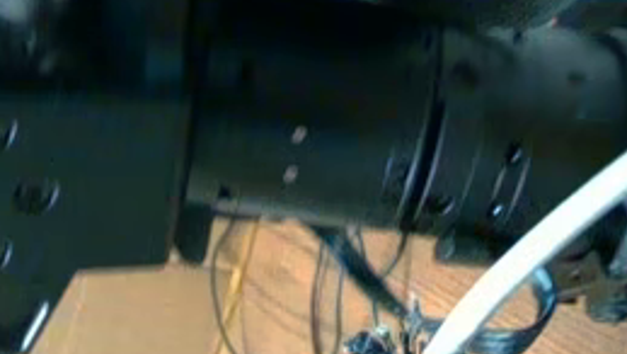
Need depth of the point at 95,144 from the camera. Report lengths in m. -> about 0.132 metres
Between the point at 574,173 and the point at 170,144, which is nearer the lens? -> the point at 170,144
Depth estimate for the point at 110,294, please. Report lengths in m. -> about 0.950 metres
